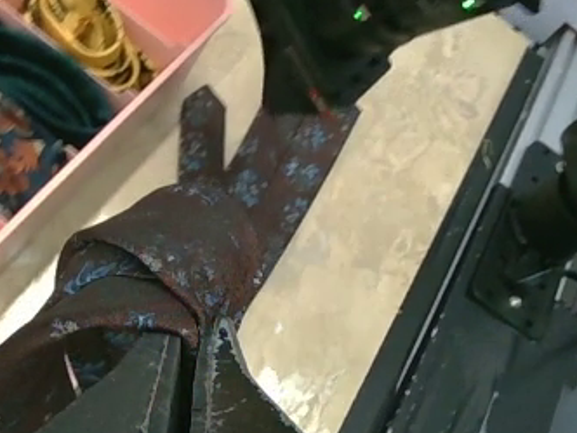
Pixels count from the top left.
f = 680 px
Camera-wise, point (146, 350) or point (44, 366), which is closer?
point (146, 350)
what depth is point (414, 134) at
615 mm
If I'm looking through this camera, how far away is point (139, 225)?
146 mm
